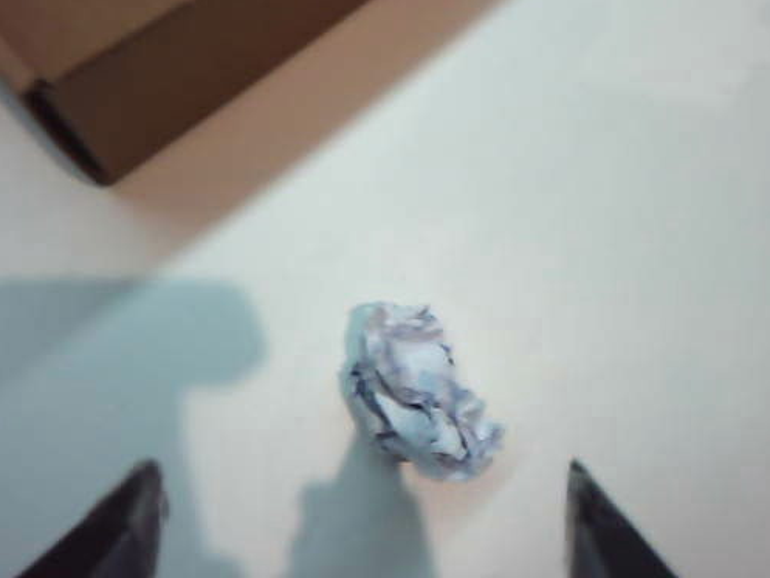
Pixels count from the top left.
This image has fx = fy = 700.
> From the camera, how far is the crumpled white paper ball @ (419, 388)? Use centimetres.
18.4 cm.
> Is the crumpled white paper ball @ (419, 388) within 2.5 cm of the gripper's line of approach? Answer yes or no.
No.
